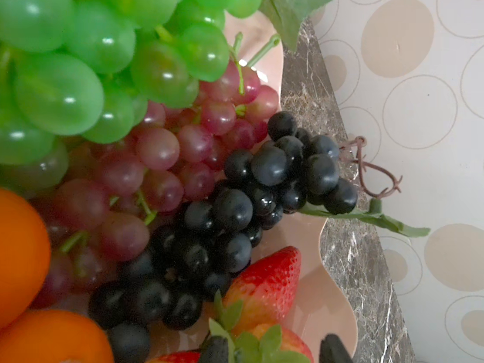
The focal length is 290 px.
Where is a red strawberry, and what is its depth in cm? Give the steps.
Pixel: (265, 283)
Edge pixels: (223, 303), (298, 279)
Span in pixels = sqrt((298 - 223)**2 + (303 - 279)**2) = 79 px
Real span ~ 4.1 cm
Distance = focal length * real span / span in pixels = 290 * 4.1 / 79 = 15.1 cm
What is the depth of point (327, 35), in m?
0.503
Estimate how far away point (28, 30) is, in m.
0.061
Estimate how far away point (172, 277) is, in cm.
13.1
